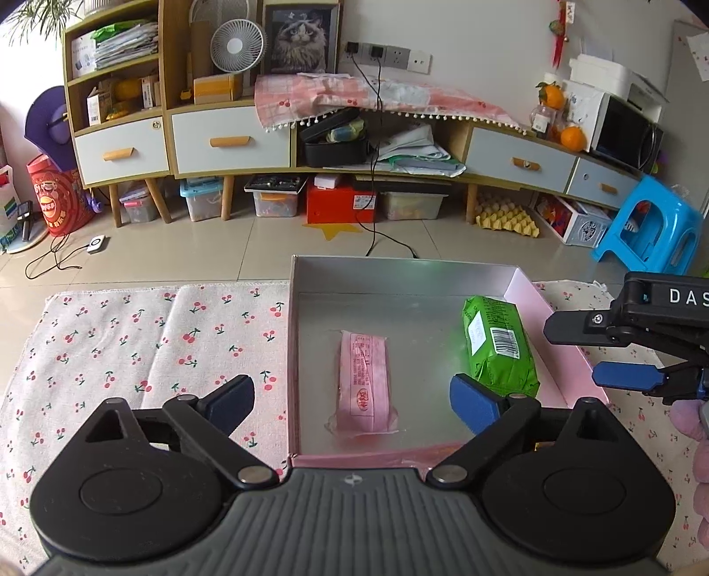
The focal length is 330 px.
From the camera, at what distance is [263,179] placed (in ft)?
3.172

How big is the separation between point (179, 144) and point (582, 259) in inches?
59.38

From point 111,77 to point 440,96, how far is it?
3.616 feet

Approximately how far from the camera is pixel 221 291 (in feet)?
1.052

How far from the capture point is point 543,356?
28.9cm

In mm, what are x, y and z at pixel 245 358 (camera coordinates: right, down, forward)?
(-89, 48, 266)

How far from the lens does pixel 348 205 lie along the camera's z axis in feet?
3.334

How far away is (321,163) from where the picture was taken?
2.980 ft

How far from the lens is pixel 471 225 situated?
1136mm

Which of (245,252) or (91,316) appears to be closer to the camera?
(91,316)

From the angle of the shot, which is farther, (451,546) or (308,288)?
(308,288)

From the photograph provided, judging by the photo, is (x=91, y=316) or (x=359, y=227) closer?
(x=91, y=316)

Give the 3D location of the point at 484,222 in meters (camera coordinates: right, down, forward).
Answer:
(0.489, -0.290, 1.127)

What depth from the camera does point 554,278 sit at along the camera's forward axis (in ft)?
3.202

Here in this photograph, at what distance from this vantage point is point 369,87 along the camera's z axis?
2.665 feet

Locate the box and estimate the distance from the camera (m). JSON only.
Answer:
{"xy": [533, 314], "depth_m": 0.309}

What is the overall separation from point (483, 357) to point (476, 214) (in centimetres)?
103.5

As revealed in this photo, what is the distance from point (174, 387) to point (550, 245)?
132.7cm
